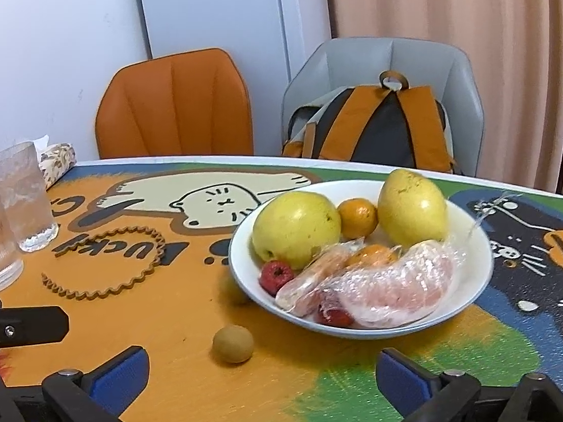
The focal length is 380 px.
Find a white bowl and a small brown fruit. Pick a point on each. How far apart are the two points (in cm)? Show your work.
White bowl: pixel (475, 280), depth ≈ 23.3 cm
Small brown fruit: pixel (233, 344), depth ≈ 24.1 cm
Difference across the image ≈ 17.1 cm
Depth difference = 24.1 - 23.3 = 0.8 cm
Distance = √(difference across the image² + depth difference²) = √(17.1² + 0.8²) = 17.1 cm
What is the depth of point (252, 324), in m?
0.279
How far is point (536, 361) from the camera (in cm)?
20.7
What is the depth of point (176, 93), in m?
1.067
